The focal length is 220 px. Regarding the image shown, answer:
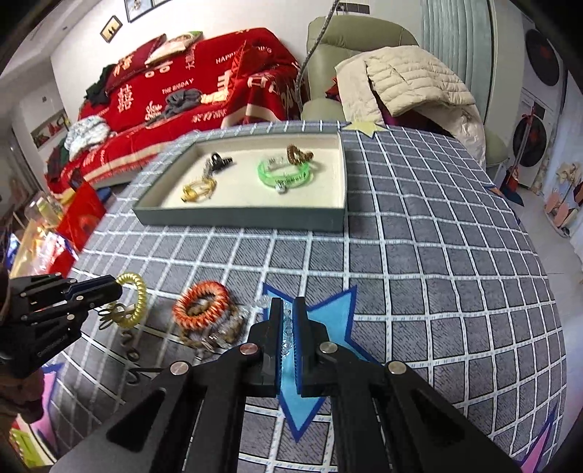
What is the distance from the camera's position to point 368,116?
1.896 feet

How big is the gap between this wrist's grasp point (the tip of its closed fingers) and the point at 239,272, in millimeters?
104

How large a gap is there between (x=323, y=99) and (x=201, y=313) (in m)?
0.936

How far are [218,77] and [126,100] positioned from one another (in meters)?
0.984

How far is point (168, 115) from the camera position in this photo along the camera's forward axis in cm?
109.6

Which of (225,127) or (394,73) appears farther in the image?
(225,127)

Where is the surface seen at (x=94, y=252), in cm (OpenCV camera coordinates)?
(-31.7, 0.7, 27.3)

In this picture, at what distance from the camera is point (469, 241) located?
208 mm

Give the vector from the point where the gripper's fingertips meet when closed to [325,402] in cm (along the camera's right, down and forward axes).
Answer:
(2.9, 7.8, 0.7)

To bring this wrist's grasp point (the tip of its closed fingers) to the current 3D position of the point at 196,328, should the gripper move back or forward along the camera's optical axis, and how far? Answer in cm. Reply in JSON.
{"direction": "forward", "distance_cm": 4.1}

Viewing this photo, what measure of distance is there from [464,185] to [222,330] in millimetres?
410

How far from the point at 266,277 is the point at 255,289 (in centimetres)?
1.6

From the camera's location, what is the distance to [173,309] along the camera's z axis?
0.186 meters

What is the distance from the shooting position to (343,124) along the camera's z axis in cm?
43.9

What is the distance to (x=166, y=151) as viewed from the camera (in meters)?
0.472

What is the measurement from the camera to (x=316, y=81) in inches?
36.65

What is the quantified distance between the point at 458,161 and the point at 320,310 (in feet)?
1.399

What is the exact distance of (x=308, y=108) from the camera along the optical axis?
2.423ft

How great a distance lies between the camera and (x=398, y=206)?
25.7 cm

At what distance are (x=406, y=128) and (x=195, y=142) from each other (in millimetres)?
482

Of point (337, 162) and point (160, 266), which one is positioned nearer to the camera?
point (160, 266)

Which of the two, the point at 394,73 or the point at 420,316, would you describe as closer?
the point at 420,316

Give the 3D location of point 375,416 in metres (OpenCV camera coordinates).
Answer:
(0.023, 0.043, 0.041)

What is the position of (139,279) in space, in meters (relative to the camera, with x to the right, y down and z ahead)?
(-0.134, 0.028, 0.173)

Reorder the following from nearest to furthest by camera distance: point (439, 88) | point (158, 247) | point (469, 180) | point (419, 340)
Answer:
1. point (419, 340)
2. point (158, 247)
3. point (469, 180)
4. point (439, 88)

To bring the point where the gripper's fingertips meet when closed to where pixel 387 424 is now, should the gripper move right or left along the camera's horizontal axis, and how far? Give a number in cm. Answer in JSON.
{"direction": "right", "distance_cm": 2.9}

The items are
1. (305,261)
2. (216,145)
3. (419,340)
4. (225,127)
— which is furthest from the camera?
(225,127)
